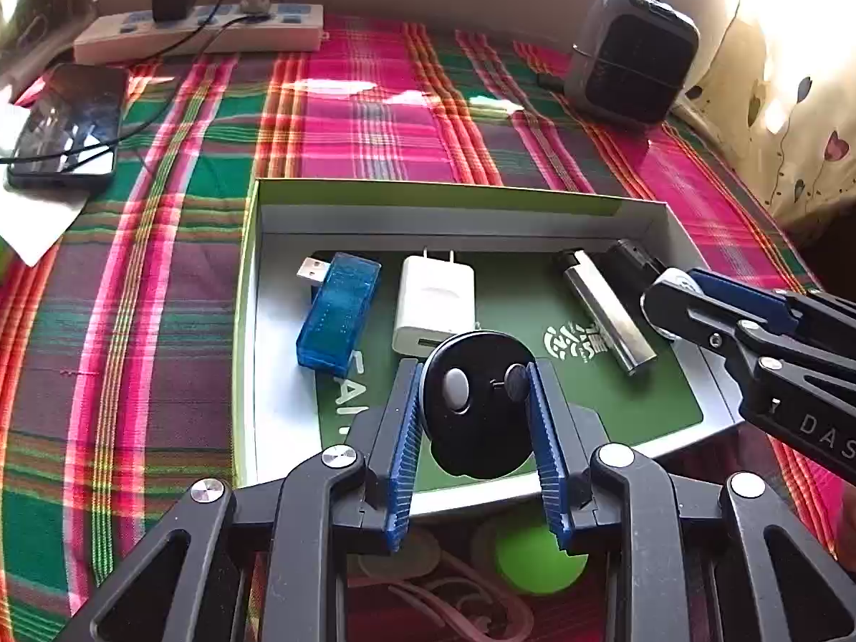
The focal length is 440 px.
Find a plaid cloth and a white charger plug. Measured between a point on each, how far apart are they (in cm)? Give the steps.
Plaid cloth: pixel (115, 345), depth: about 14.1 cm
White charger plug: pixel (434, 305), depth: about 17.9 cm
Offset in the image plane: about 13.8 cm
Depth offset = 17.9 - 14.1 = 3.8 cm
Total distance = sqrt(offset in the image plane^2 + depth offset^2) = sqrt(13.8^2 + 3.8^2) = 14.3 cm
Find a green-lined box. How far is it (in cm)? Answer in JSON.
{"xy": [438, 198], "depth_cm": 21.5}
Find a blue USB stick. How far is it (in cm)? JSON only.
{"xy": [339, 310], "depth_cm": 17.0}
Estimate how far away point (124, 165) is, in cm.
20.4
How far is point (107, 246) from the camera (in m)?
0.168
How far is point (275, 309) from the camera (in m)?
0.177
